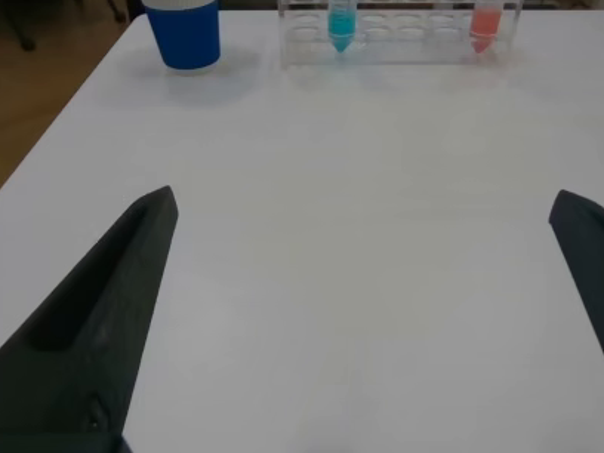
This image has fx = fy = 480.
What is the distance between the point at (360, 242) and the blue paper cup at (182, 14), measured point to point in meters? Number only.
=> 0.284
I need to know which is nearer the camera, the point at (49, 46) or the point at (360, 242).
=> point at (360, 242)
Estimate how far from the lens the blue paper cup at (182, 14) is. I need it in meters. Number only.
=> 0.442
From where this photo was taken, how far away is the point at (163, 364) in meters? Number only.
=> 0.255
